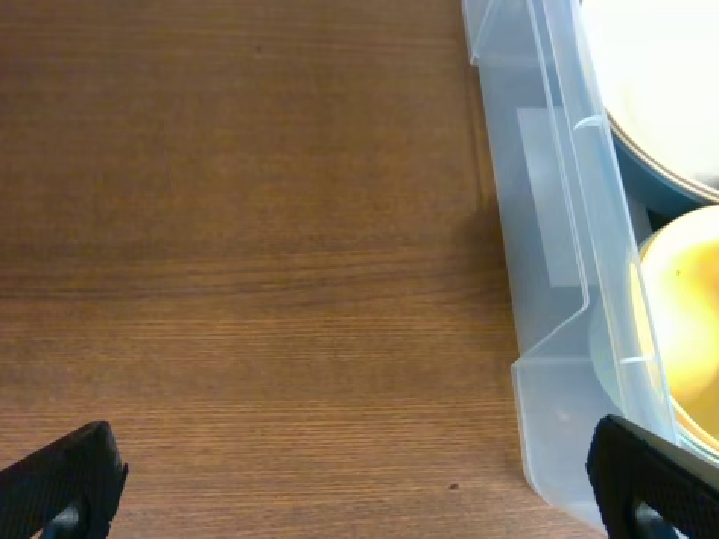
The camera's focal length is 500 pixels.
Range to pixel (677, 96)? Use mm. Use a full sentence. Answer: Pixel (677, 96) sits 318 mm from the camera.
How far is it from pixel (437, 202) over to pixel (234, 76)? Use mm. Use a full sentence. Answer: The real-world distance between pixel (437, 202) and pixel (234, 76) is approximately 158 mm.
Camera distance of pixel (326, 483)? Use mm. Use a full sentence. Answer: In camera coordinates, pixel (326, 483) has a depth of 248 mm.
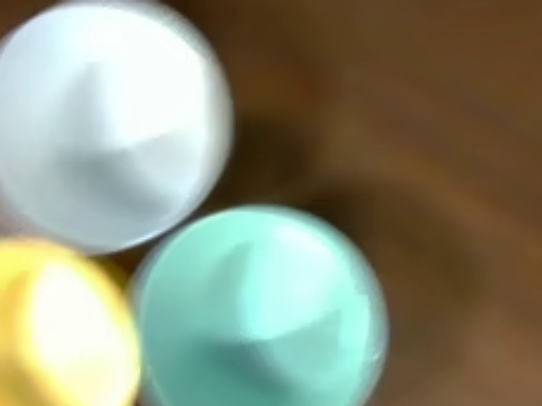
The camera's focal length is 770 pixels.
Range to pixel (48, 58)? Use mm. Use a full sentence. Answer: Pixel (48, 58) sits 421 mm from the camera.
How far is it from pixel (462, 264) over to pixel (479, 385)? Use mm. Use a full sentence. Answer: The real-world distance between pixel (462, 264) and pixel (479, 385) is approximately 66 mm.
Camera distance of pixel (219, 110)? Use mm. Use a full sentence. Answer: In camera coordinates, pixel (219, 110) has a depth of 388 mm.
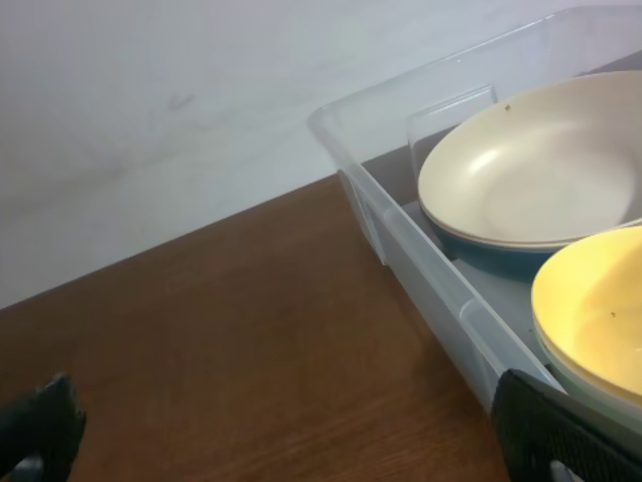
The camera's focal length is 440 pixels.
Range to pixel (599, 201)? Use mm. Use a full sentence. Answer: Pixel (599, 201) sits 347 mm from the camera.
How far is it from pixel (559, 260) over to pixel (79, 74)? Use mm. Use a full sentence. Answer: The real-world distance between pixel (559, 260) and pixel (79, 74) is approximately 544 mm.
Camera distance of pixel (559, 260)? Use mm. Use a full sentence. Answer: In camera coordinates, pixel (559, 260) has a depth of 249 mm.
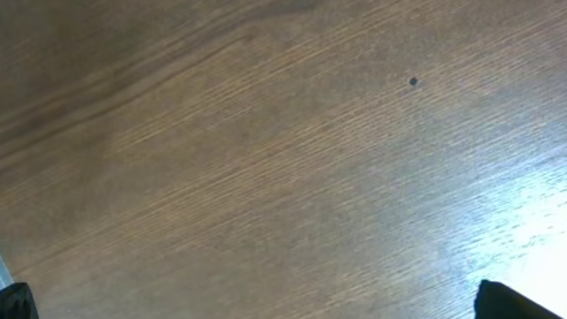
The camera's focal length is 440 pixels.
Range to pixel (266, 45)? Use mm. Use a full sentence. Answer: Pixel (266, 45) sits 280 mm from the camera.
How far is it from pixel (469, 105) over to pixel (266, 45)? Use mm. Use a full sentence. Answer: The real-world distance between pixel (469, 105) and pixel (266, 45) is approximately 133 mm.
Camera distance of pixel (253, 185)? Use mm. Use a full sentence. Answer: In camera coordinates, pixel (253, 185) has a depth of 287 mm.
